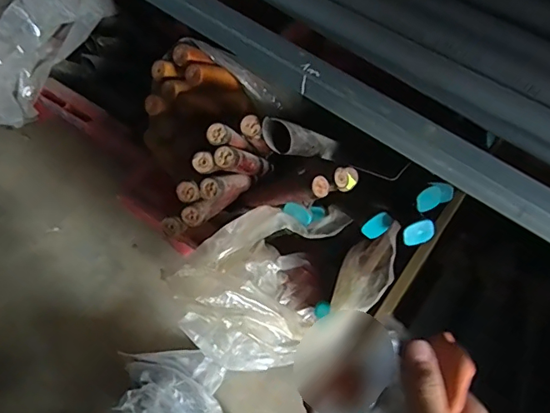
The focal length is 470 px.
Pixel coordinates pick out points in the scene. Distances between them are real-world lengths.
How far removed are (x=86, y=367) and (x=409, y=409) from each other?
517 millimetres

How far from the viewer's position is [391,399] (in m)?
0.295

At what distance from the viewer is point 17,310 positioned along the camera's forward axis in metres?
0.704

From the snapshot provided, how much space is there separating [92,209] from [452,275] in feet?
1.880

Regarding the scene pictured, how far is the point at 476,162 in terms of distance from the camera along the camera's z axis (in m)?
0.352

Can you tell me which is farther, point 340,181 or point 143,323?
point 143,323

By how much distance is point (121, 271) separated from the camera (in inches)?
29.29

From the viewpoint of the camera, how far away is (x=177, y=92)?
0.604 metres

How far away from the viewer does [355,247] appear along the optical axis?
24.84 inches

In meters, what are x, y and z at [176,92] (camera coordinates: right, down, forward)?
(-0.126, -0.147, 0.603)

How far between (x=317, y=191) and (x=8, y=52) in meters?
0.449

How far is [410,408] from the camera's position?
0.283m

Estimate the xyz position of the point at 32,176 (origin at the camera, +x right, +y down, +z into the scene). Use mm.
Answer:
(-420, -51, 816)

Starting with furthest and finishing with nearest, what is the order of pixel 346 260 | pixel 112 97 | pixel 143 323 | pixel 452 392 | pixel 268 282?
pixel 112 97
pixel 143 323
pixel 346 260
pixel 268 282
pixel 452 392

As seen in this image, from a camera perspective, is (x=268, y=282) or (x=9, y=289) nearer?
(x=268, y=282)

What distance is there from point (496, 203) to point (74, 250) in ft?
2.087

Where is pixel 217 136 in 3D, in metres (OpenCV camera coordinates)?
(-0.062, -0.077, 0.513)

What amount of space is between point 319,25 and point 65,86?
0.535 meters

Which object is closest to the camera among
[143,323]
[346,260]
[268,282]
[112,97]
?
[268,282]

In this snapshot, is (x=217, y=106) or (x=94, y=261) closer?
(x=217, y=106)

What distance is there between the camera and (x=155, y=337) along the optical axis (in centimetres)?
69.0

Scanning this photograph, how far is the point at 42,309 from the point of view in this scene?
707 millimetres

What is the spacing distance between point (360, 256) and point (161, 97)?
33.5 centimetres
